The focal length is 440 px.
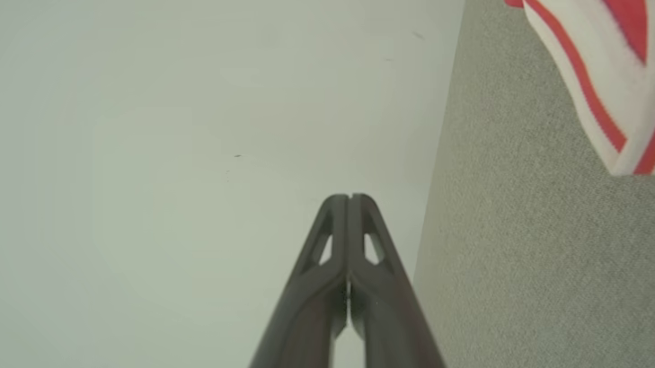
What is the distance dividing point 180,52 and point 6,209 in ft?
1.05

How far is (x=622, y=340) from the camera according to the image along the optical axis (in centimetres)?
17.4

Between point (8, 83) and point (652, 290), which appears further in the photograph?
point (8, 83)

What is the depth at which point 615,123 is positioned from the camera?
0.315 feet

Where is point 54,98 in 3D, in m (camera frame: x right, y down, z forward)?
(-0.322, -0.102, 0.539)

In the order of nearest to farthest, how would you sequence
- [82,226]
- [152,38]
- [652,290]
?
[652,290] → [152,38] → [82,226]

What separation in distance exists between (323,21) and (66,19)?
285 millimetres

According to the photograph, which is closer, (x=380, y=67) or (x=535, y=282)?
(x=535, y=282)

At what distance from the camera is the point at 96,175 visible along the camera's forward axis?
1.922ft

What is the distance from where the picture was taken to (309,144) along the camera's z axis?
1.917ft

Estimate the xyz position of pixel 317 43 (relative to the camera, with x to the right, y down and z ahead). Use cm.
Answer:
(-1.1, -16.9, 52.6)

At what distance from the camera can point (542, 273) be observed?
0.770 ft

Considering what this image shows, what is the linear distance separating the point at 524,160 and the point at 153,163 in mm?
471

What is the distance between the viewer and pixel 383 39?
1.724 feet

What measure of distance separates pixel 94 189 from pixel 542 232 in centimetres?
55.2

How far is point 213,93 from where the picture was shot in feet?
1.79

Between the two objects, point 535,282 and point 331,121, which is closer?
point 535,282

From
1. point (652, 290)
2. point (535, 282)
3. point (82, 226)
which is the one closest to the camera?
point (652, 290)

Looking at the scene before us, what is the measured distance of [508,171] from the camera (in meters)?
0.28

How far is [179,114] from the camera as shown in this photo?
0.55 meters

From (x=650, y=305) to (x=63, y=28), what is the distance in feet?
1.92

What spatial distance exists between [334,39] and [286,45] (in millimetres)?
58

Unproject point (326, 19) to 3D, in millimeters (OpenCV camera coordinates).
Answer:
(-1, -195, 514)
